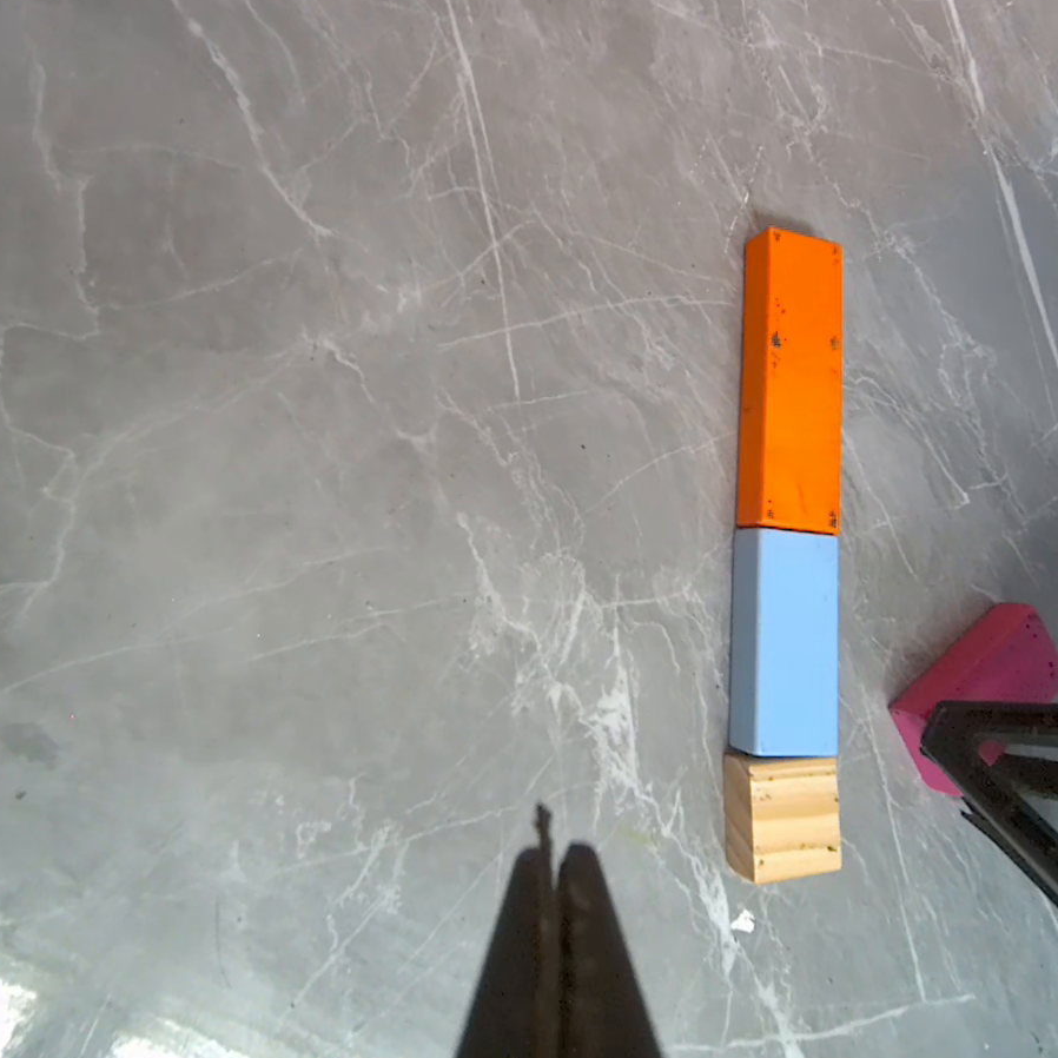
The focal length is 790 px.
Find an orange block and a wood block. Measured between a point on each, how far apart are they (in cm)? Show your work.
Orange block: at (794, 269), depth ~ 25.0 cm
Wood block: at (779, 794), depth ~ 22.3 cm
Gap in the image plane ~ 14.4 cm
Depth gap = 25.0 - 22.3 = 2.7 cm
Total distance = sqrt(gap in the image plane**2 + depth gap**2) = sqrt(14.4**2 + 2.7**2) = 14.7 cm
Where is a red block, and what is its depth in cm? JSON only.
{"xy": [999, 667], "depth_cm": 25.7}
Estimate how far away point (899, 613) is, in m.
0.264
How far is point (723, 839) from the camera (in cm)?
23.1
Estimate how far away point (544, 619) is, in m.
0.221
